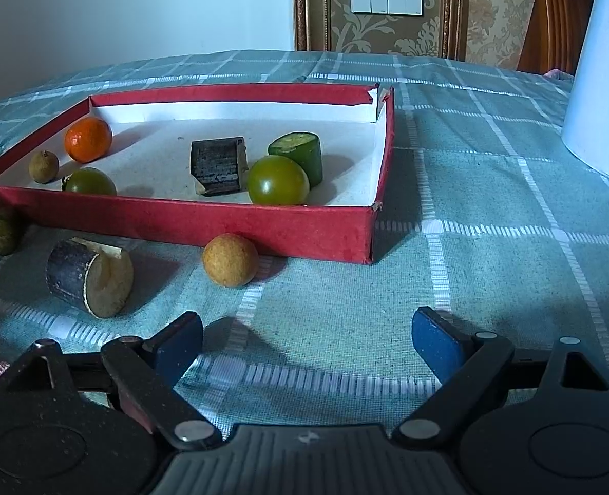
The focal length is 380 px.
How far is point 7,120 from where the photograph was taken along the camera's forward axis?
45.0cm

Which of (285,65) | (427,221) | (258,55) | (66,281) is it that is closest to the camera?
(66,281)

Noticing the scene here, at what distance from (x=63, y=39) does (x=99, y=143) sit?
0.81 metres

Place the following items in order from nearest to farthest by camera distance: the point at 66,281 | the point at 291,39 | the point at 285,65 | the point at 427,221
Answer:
the point at 66,281 < the point at 427,221 < the point at 285,65 < the point at 291,39

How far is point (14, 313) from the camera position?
166 mm

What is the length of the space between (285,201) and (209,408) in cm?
11.6

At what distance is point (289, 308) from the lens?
6.81 inches

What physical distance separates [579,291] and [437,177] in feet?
0.42

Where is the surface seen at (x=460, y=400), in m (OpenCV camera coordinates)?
(0.030, 0.030, 0.065)

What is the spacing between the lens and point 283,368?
0.15 meters

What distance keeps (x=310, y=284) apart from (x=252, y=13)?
851 millimetres

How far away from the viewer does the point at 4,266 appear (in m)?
0.20

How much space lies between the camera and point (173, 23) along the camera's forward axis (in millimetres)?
790

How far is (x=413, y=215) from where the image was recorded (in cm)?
22.5

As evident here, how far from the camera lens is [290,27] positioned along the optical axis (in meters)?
0.82

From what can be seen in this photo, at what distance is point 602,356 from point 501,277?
0.228ft

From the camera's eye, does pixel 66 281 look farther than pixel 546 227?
No

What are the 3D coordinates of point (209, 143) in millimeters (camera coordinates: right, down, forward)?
(-60, -65, 229)

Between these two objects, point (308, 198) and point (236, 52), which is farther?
point (236, 52)

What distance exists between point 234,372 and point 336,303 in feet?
0.18

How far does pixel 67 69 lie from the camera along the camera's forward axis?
0.81m

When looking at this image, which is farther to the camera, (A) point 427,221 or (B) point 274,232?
(A) point 427,221

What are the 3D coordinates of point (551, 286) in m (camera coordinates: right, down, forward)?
(0.131, 0.022, 0.172)
